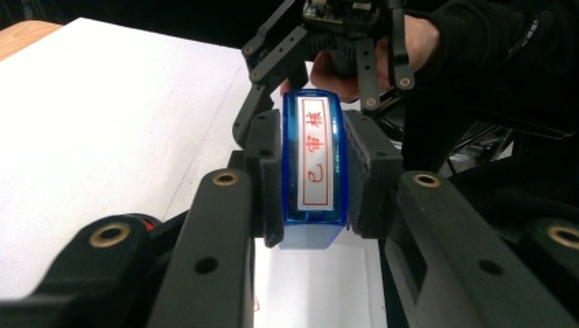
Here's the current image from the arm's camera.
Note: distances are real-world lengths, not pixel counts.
point x=167, y=241 to point x=354, y=78 straight line	0.197 m
camera-to-point x=369, y=252 distance	0.272 m
depth at point x=83, y=179	0.281 m
point x=167, y=241 depth estimate	0.072 m
camera distance point x=354, y=78 minus point x=108, y=234	0.169 m
camera depth of point x=4, y=190	0.261 m
estimated 3D distance, point x=83, y=179 to point x=369, y=252	0.278 m
point x=388, y=217 z distance from camera	0.084 m
